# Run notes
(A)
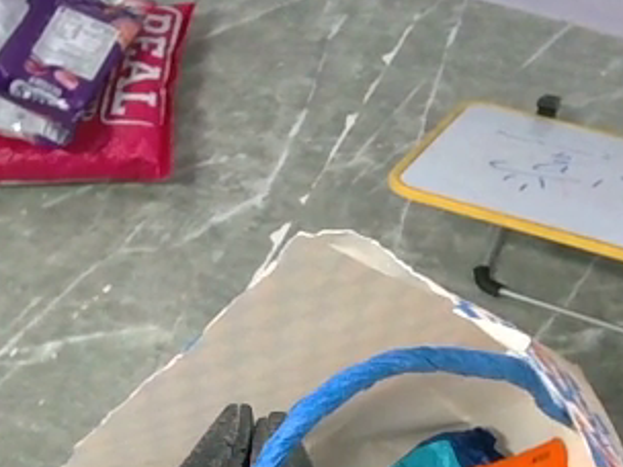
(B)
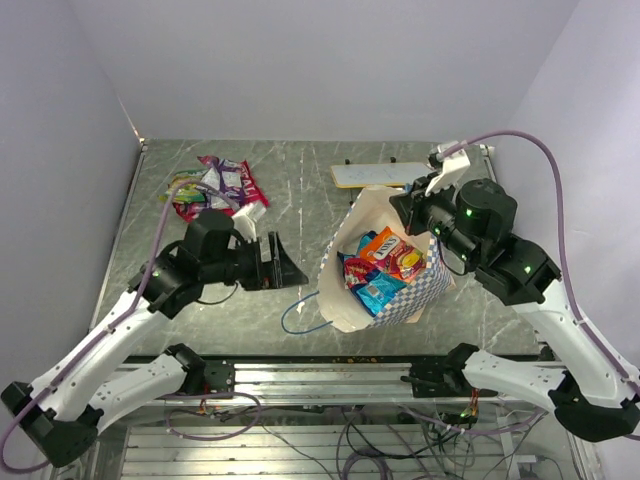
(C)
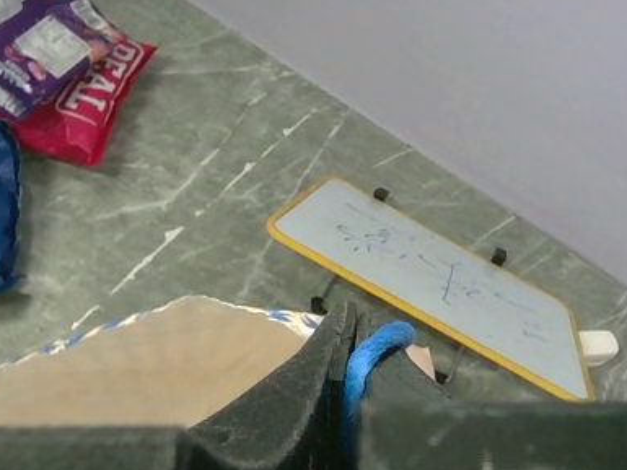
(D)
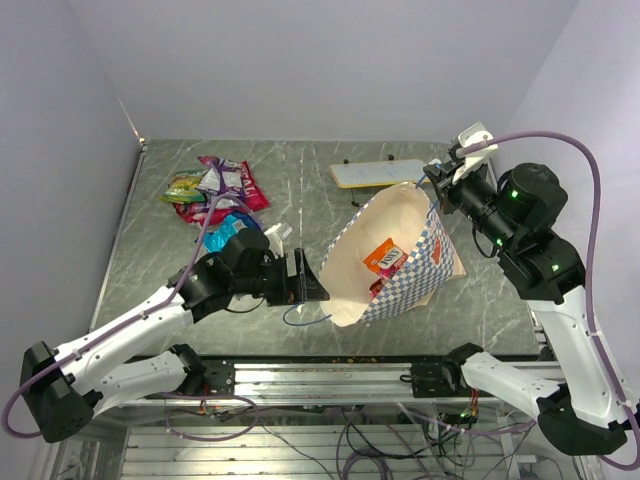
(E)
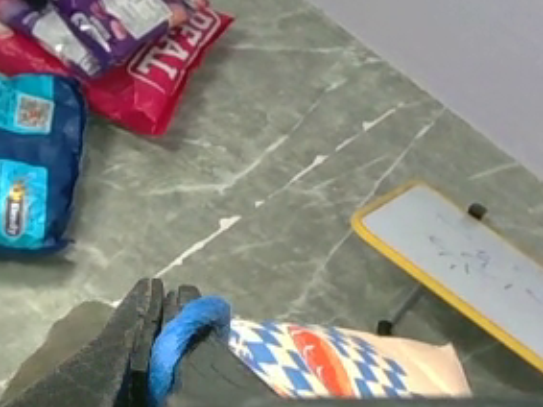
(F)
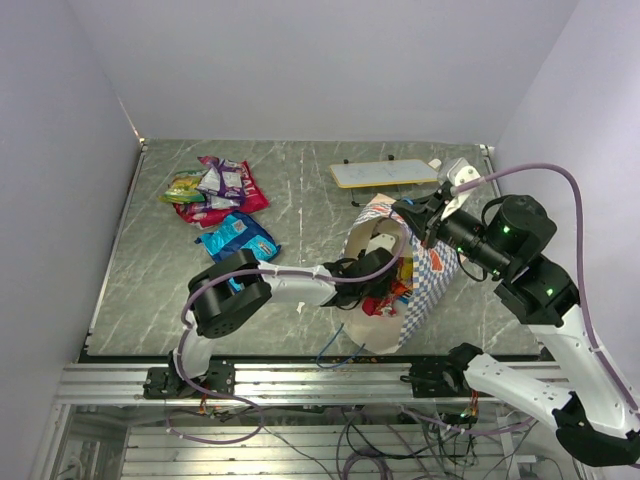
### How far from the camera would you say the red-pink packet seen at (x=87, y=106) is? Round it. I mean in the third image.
It's 66 centimetres away.

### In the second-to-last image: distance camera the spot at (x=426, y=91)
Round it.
81 centimetres.

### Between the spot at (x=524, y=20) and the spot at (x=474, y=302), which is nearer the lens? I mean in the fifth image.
The spot at (x=474, y=302), I think.

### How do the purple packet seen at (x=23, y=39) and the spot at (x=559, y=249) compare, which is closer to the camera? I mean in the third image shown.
That's the purple packet seen at (x=23, y=39).

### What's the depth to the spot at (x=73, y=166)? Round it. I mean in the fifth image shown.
It's roughly 61 centimetres from the lens.

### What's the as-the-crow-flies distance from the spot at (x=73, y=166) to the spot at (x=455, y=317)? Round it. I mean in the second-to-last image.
Approximately 34 centimetres.

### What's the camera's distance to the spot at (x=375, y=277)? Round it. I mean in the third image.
Approximately 51 centimetres.

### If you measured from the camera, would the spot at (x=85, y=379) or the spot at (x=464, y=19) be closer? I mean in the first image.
The spot at (x=85, y=379).

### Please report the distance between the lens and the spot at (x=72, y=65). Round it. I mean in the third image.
Depth: 65 centimetres.

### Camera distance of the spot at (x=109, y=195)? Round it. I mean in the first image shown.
Roughly 65 centimetres from the viewpoint.

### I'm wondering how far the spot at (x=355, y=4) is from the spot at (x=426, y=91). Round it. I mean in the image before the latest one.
They're about 12 centimetres apart.

